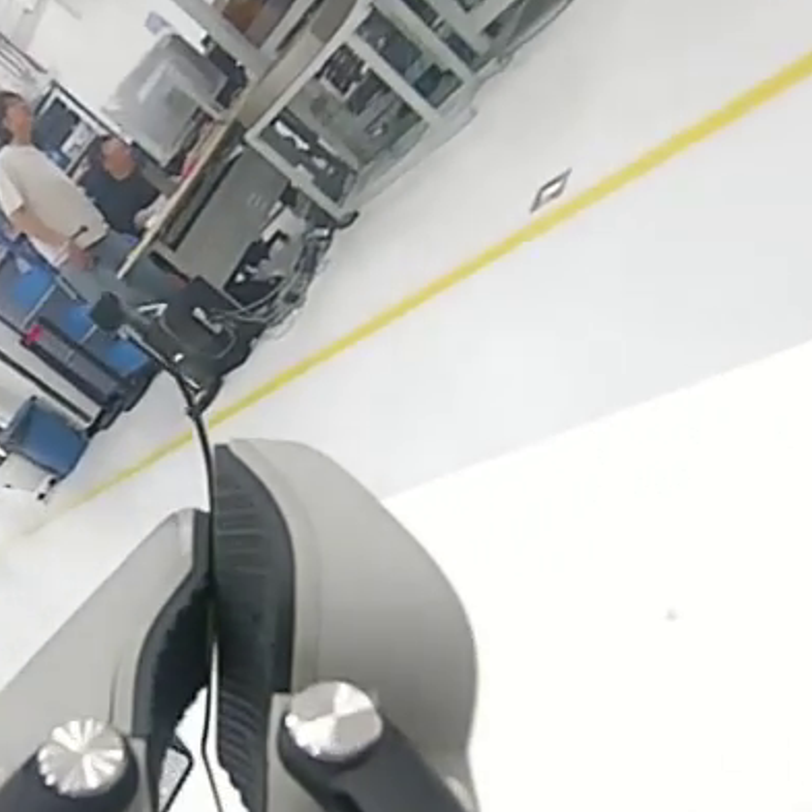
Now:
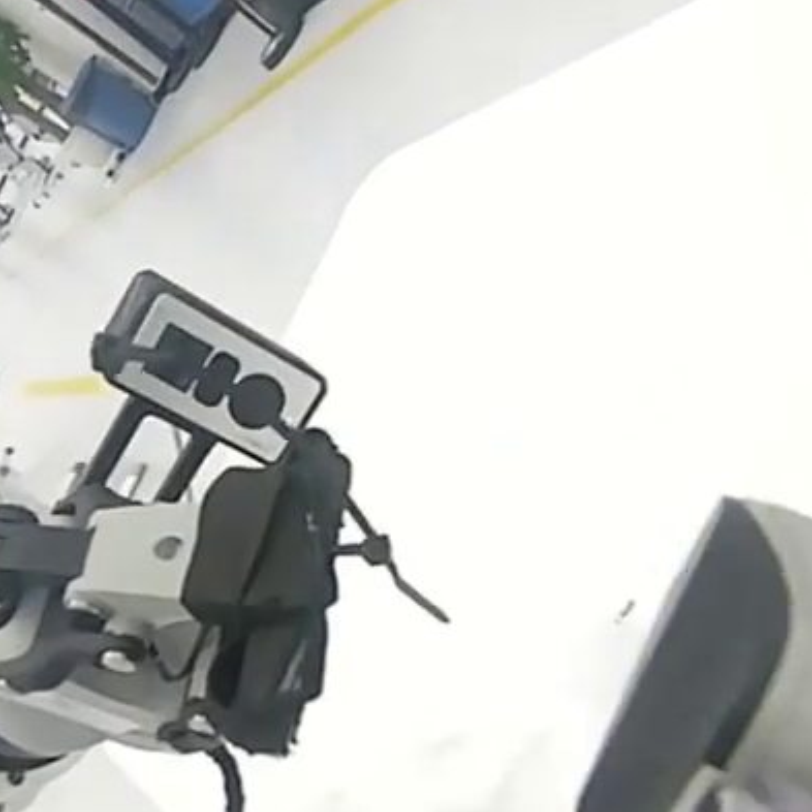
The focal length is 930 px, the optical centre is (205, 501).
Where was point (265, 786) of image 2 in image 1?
out of view
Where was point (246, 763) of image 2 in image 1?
out of view
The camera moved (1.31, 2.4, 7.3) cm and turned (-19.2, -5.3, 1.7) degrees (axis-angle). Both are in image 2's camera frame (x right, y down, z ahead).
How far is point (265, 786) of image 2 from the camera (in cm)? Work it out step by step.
In image 1: out of view, so can't triangulate
Estimated depth ≈ 55.3 cm
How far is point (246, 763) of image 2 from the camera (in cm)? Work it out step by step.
In image 1: out of view, so can't triangulate
Estimated depth ≈ 58.3 cm
